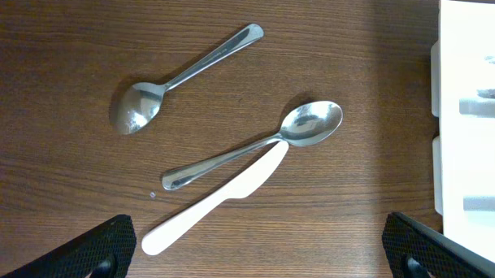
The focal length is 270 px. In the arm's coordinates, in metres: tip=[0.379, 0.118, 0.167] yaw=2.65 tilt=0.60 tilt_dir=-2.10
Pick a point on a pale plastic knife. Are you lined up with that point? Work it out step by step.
Pale plastic knife: pixel (239, 188)
Going straight down, the gripper lands at: (254, 191)
Error right in the image ≈ -0.015 m
Error up in the image ≈ 0.003 m
Image right, in the arm's axes = (cos(yaw), sin(yaw)) = (cos(2.65), sin(2.65)) = (-0.882, 0.472)
Image up, in the arm's axes = (-sin(yaw), cos(yaw)) = (-0.472, -0.882)
Move = error right × image right + error up × image up = -0.015 × (-0.882, 0.472) + 0.003 × (-0.472, -0.882) = (0.012, -0.010) m
Target = tip + move = (0.379, 0.118) + (0.012, -0.010) = (0.391, 0.108) m
Length of the move = √(0.012² + (-0.010)²) = 0.016 m
Lined up (within 0.02 m)? 0.016 < 0.02, so yes
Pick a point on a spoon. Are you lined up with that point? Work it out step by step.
Spoon: pixel (311, 122)
Going straight down, the gripper lands at: (254, 191)
Error right in the image ≈ 0.059 m
Error up in the image ≈ 0.072 m
Image right, in the arm's axes = (cos(yaw), sin(yaw)) = (cos(2.65), sin(2.65)) = (-0.882, 0.472)
Image up, in the arm's axes = (-sin(yaw), cos(yaw)) = (-0.472, -0.882)
Move = error right × image right + error up × image up = 0.059 × (-0.882, 0.472) + 0.072 × (-0.472, -0.882) = (-0.086, -0.036) m
Target = tip + move = (0.379, 0.118) + (-0.086, -0.036) = (0.293, 0.082) m
Length of the move = √((-0.086)² + (-0.036)²) = 0.093 m
Lined up (within 0.02 m)? 0.093 ≥ 0.02, so no
